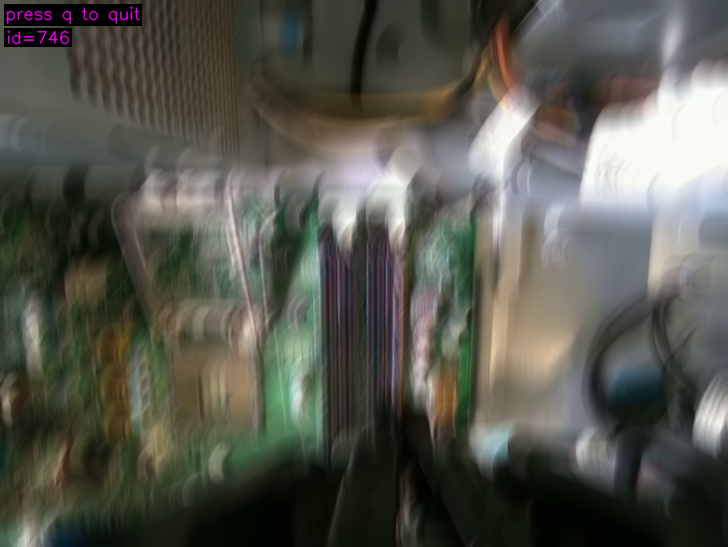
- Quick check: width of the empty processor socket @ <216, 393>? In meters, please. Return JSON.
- {"answer_m": 0.038}
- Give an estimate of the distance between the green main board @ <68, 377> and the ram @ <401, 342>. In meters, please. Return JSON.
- {"answer_m": 0.156}
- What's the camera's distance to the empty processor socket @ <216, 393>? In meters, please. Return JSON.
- {"answer_m": 0.209}
